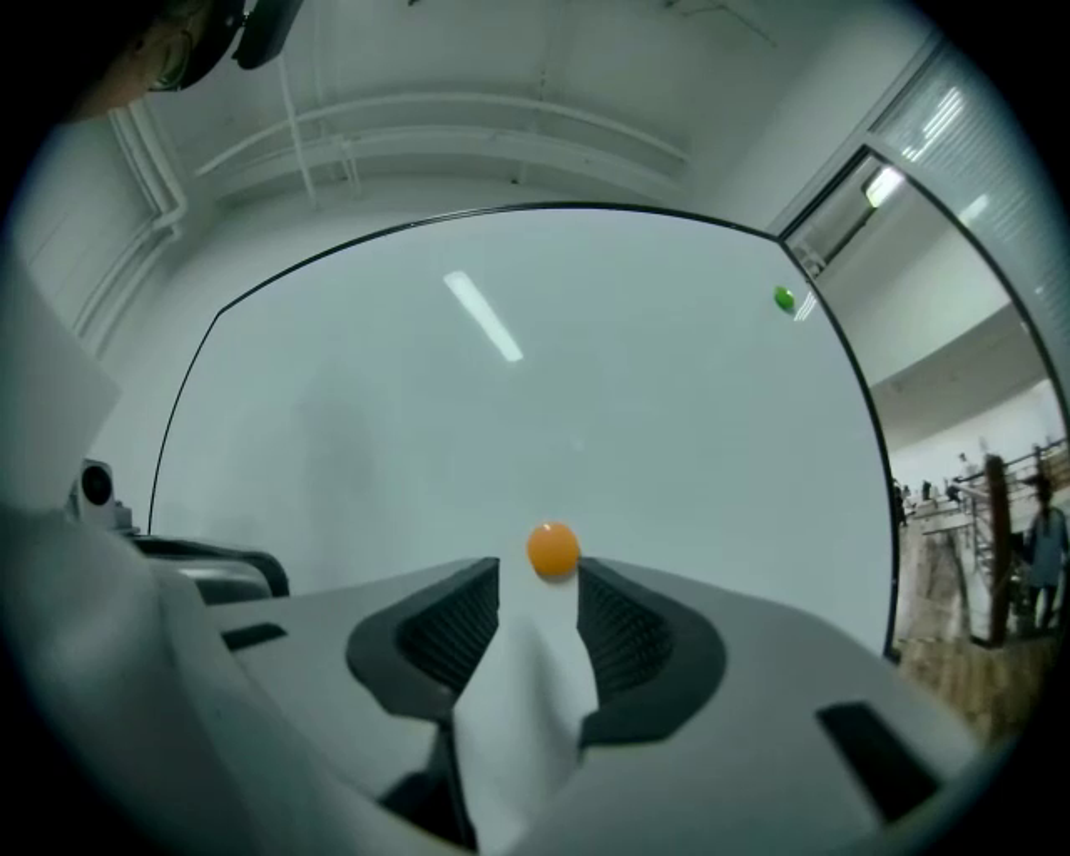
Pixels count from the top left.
width check, the orange magnet vs 4.7cm: is it wider
Answer yes or no. -> no
At what distance from the camera does the orange magnet appear? Answer in cm. Digits only. -> 13.7
